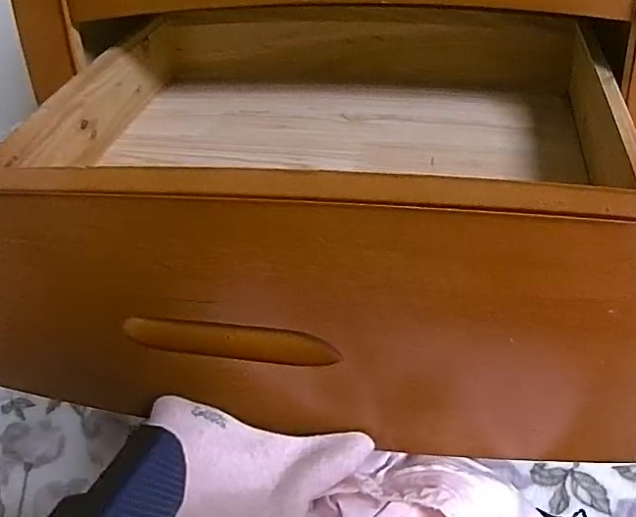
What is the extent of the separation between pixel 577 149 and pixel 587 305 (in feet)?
0.75

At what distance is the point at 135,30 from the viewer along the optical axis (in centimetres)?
46.0

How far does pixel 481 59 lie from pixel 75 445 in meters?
0.45

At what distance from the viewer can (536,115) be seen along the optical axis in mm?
422

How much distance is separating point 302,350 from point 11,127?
3.201ft

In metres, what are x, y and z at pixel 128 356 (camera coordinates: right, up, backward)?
(-0.092, -0.046, -0.278)

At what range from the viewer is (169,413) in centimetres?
25.9

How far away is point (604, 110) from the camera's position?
311mm

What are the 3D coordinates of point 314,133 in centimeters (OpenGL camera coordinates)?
(-0.4, 8.9, -42.7)

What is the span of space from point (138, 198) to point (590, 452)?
22.7 centimetres

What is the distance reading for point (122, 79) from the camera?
443 millimetres

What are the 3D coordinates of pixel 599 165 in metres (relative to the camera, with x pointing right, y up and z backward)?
(0.164, 0.056, -0.323)

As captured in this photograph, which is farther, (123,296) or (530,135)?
(530,135)

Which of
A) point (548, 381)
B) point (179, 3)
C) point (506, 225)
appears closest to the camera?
point (506, 225)

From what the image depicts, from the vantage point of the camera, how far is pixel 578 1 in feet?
1.00

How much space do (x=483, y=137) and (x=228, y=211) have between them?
0.26 m

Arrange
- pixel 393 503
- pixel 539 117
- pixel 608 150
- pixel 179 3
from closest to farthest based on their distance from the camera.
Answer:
pixel 393 503, pixel 608 150, pixel 179 3, pixel 539 117

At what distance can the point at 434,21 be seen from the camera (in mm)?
442

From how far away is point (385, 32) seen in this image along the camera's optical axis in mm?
458

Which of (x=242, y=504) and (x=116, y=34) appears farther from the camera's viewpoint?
(x=116, y=34)

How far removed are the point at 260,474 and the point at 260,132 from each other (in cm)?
26.1

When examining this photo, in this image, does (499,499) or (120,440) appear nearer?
(499,499)

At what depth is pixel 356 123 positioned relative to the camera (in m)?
0.43
